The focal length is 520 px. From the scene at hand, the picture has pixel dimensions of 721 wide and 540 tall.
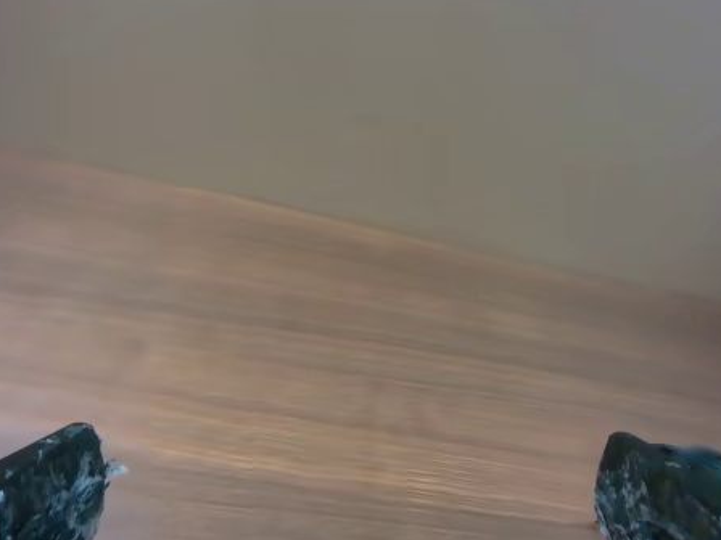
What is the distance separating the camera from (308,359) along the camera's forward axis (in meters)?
0.39

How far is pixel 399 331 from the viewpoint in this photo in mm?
454

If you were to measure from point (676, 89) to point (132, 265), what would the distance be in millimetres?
587

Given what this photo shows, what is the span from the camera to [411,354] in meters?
0.43

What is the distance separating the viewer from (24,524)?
0.07 metres

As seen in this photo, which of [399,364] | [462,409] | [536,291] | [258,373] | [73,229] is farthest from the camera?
[536,291]

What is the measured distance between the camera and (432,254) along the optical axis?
609 millimetres

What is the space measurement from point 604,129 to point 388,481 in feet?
1.56

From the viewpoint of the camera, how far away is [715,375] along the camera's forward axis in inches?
20.94

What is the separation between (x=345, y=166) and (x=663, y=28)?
0.36 metres

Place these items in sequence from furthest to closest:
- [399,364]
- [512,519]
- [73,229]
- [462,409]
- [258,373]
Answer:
1. [73,229]
2. [399,364]
3. [462,409]
4. [258,373]
5. [512,519]

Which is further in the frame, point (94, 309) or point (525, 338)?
point (525, 338)

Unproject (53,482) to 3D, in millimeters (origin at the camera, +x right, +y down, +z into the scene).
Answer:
(-48, 33, 80)

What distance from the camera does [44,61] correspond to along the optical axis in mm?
536

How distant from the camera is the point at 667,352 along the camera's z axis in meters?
0.55

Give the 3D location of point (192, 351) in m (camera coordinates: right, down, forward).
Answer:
(-0.119, 0.057, 0.367)

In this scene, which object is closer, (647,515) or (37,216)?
(647,515)

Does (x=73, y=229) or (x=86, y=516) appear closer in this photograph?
(x=86, y=516)

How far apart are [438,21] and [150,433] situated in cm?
46.2

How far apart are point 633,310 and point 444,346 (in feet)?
0.98

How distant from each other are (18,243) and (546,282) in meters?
0.54

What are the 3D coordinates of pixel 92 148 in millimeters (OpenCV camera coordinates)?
(-302, -137, 582)

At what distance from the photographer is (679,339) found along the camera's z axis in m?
0.58
